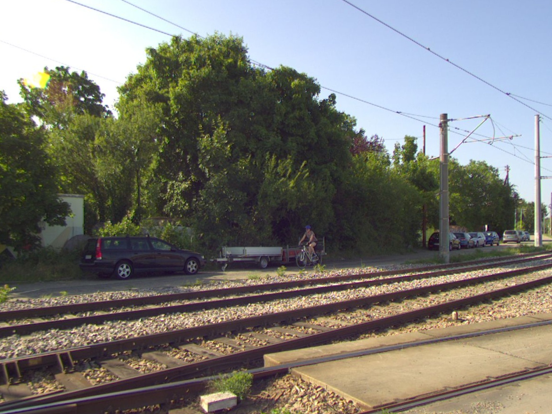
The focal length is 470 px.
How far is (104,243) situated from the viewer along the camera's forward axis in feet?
49.9

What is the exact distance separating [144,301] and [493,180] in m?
73.9

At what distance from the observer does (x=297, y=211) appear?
25110 mm

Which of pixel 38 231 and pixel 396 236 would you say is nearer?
pixel 38 231

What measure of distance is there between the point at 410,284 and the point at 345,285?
209 cm

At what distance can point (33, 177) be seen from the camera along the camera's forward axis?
53.1 feet

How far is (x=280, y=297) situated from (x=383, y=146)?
1198 inches

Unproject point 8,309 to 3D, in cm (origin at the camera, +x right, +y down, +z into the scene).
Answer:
(-520, 192, 866)

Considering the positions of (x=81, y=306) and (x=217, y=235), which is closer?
(x=81, y=306)

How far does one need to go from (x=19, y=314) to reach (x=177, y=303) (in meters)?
3.33

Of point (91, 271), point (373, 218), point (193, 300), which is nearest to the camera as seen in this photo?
point (193, 300)

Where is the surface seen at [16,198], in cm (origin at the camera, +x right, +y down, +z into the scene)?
(-1004, -31, 1745)

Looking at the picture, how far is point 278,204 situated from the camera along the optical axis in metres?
23.5

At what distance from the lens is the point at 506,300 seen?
1120 centimetres

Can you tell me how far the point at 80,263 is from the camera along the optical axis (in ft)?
51.9

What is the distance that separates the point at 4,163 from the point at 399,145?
1305 inches

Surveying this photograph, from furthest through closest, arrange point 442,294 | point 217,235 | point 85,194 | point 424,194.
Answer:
1. point 424,194
2. point 85,194
3. point 217,235
4. point 442,294

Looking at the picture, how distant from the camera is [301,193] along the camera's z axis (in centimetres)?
2432

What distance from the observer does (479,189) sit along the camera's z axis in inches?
2997

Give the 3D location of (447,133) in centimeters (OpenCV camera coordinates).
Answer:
(857, -356, 2465)

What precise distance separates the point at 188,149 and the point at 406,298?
15.7 m

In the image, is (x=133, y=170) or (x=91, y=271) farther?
(x=133, y=170)

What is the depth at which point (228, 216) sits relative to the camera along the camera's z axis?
22303 mm
